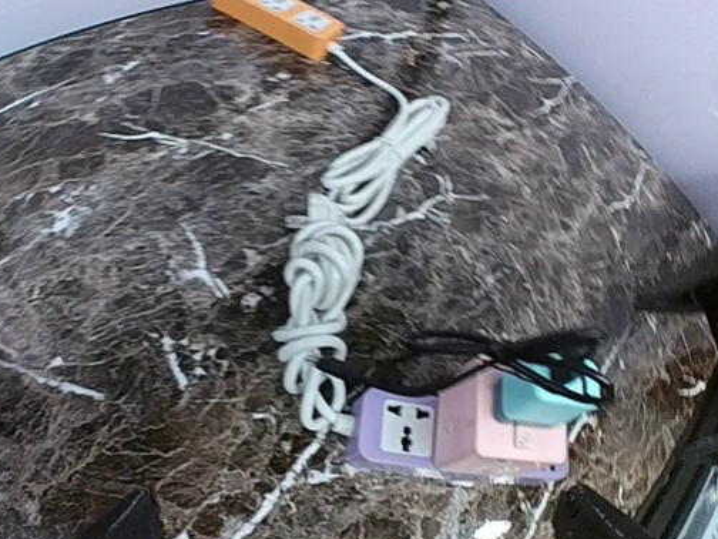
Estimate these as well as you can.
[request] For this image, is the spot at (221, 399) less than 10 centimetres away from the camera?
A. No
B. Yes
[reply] A
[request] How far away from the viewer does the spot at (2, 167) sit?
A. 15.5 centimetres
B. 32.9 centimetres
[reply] B
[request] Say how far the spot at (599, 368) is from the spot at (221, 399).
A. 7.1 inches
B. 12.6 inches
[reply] B
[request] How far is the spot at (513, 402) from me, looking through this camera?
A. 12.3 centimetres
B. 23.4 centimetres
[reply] B
